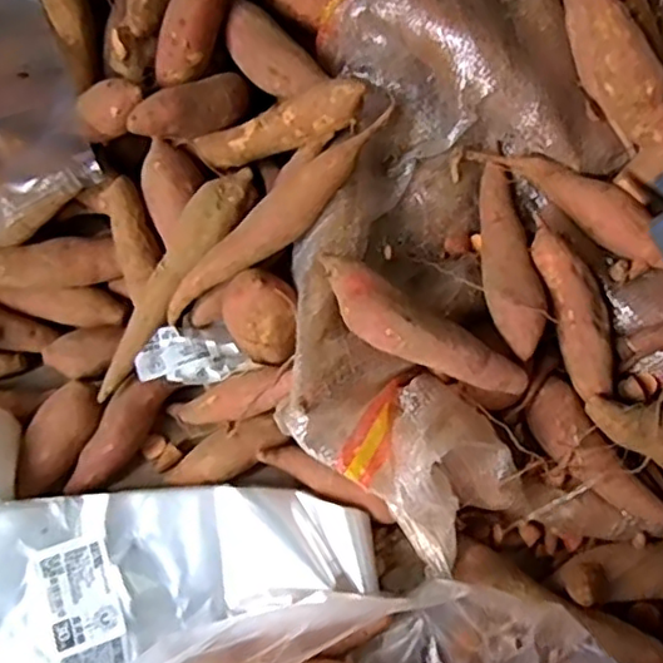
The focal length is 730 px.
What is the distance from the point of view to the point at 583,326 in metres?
0.418

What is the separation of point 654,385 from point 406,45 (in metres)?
0.260

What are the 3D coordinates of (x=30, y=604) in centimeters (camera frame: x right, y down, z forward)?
(-16.7, 15.2, 43.9)

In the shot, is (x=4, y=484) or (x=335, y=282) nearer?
(x=335, y=282)

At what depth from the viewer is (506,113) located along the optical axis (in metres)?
0.441

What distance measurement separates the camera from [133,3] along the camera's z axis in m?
0.478

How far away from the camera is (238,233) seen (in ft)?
1.455

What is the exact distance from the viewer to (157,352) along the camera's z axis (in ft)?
1.541

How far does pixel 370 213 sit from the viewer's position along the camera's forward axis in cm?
44.8

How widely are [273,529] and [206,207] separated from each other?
0.199 meters

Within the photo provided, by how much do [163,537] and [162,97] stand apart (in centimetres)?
27.2

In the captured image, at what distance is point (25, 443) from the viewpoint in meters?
0.477

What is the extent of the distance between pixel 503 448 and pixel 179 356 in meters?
0.207

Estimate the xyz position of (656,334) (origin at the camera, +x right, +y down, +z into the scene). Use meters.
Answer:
(0.188, 0.001, 0.410)

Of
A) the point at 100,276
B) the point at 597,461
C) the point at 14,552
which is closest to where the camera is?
the point at 597,461

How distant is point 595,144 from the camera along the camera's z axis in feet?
1.476

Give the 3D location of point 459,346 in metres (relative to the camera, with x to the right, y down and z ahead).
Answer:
(0.071, 0.008, 0.399)

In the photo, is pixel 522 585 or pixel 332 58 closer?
pixel 522 585

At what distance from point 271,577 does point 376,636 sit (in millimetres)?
72

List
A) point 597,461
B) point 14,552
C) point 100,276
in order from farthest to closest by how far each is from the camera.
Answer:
1. point 100,276
2. point 14,552
3. point 597,461

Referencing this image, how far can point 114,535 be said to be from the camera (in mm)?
452

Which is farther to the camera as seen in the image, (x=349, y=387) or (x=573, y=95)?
(x=573, y=95)

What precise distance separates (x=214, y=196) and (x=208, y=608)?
0.812ft
